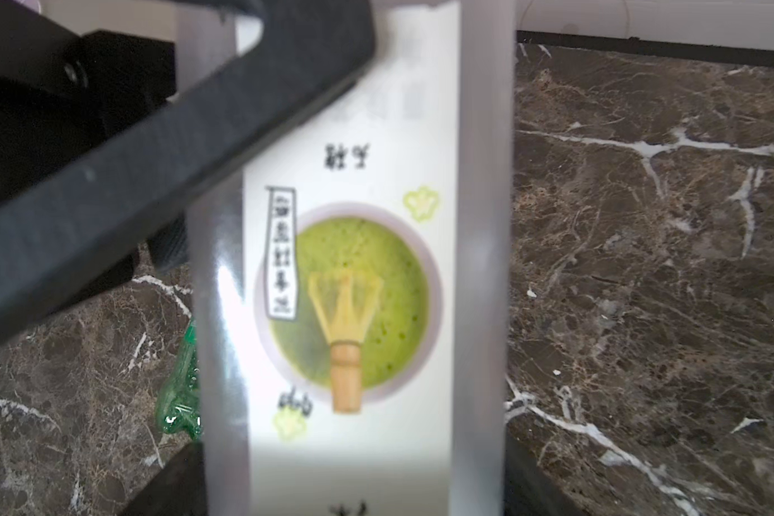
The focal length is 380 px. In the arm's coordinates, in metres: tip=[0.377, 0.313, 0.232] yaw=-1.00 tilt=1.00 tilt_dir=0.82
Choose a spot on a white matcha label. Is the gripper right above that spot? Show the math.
White matcha label: pixel (352, 292)
Spot straight below the gripper: (344, 459)
Error right in the picture: about 0.020 m
Error up in the picture: about 0.022 m
Picture right, in the arm's axes = (cos(yaw), sin(yaw)) = (cos(-1.00), sin(-1.00)) = (0.540, -0.841)
Picture up, in the arm's axes = (-sin(yaw), cos(yaw)) = (0.841, 0.540)
Move = error right * picture right + error up * picture up = 0.020 * (0.540, -0.841) + 0.022 * (0.841, 0.540) = (0.029, -0.005) m
Target = tip + move = (0.377, 0.313) + (0.029, -0.005) = (0.406, 0.308) m
Distance to move = sqrt(0.029^2 + (-0.005)^2) = 0.029 m
Lined up (within 0.02 m)? 0.029 >= 0.02, so no
